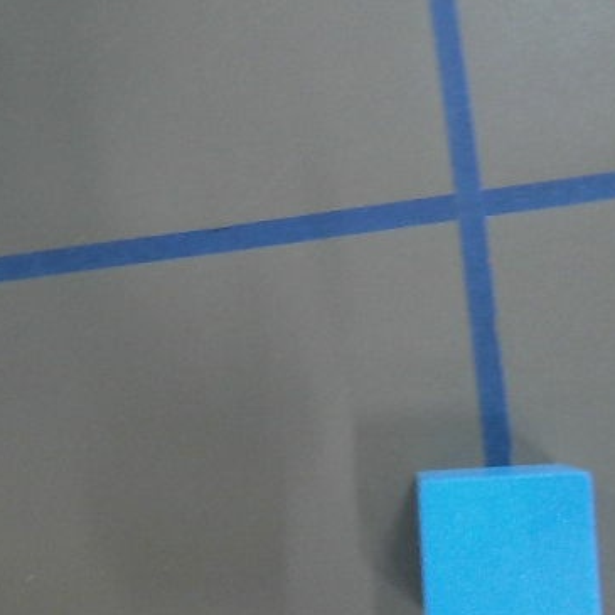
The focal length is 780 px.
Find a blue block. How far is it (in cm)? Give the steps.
Location: (509, 543)
Edge pixels: (422, 563), (596, 552)
Apparent size = sqrt((596 - 422)^2 + (563 - 552)^2) = 174 px
Actual size: about 5.0 cm
Depth = focal length * actual size / apparent size = 780 * 5.0 / 174 = 22.4 cm
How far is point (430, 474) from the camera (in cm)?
26.1
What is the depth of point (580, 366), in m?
0.270
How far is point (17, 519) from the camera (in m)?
0.280
